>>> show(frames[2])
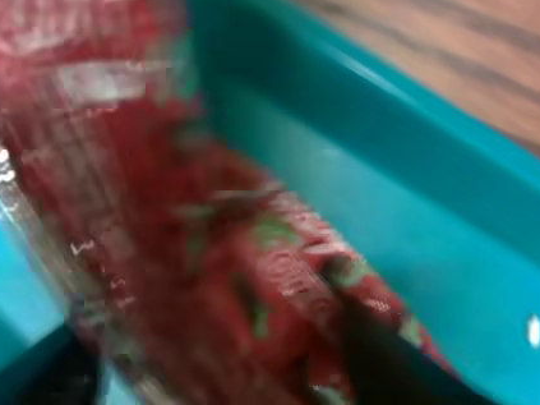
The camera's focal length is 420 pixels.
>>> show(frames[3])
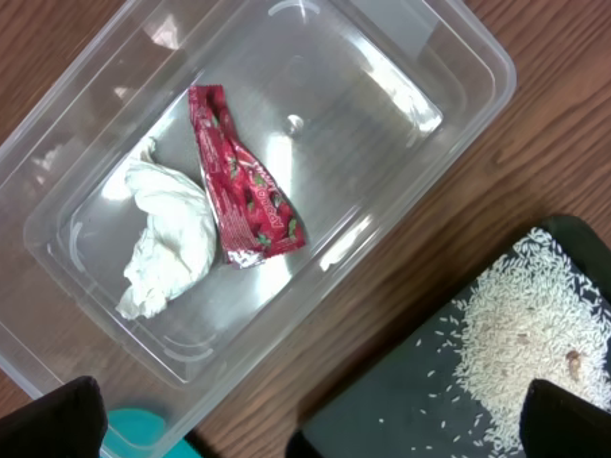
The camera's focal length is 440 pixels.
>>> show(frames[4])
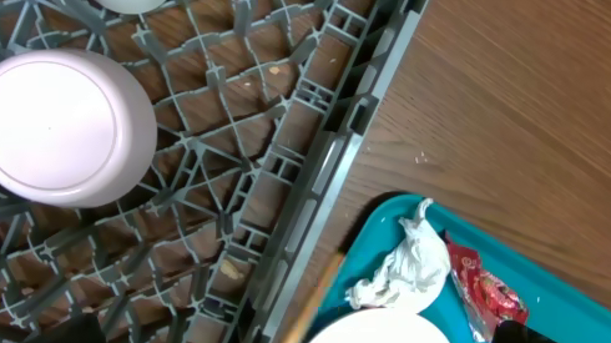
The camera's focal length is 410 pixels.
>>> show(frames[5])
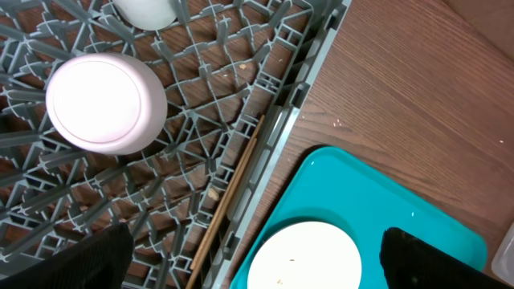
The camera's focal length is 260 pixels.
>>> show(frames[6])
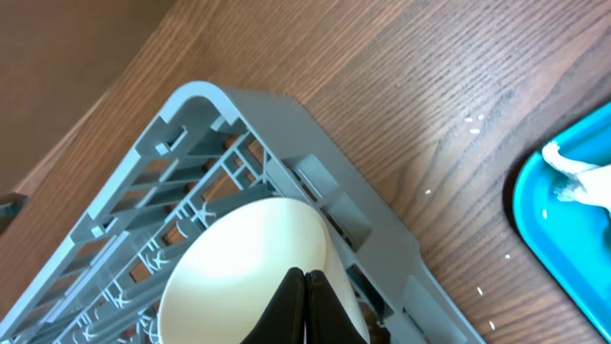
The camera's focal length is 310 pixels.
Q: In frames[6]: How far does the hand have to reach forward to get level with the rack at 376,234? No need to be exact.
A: 3 inches.
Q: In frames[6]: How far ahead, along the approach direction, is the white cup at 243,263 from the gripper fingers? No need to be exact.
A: 2 inches.
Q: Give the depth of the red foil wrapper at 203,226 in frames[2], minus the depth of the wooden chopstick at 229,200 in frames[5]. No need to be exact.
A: -12 inches.
